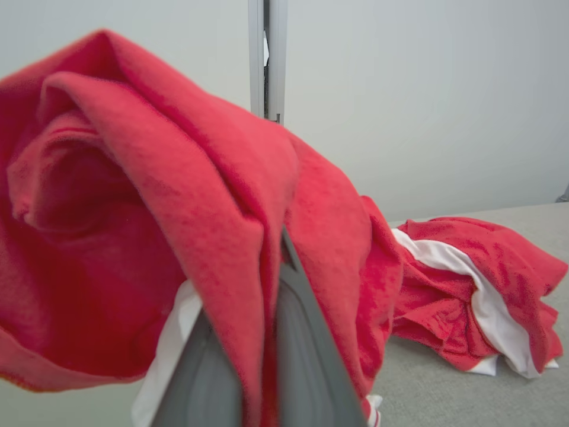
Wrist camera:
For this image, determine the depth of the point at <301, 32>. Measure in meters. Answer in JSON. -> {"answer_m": 0.592}
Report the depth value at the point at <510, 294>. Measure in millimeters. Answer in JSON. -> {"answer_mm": 230}
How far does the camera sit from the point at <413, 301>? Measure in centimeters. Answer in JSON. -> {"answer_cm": 26.4}
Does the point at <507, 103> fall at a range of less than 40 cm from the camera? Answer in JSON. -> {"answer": false}
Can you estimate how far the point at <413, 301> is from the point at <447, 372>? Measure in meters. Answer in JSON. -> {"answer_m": 0.062}
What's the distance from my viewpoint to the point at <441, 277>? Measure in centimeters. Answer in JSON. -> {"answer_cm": 26.2}
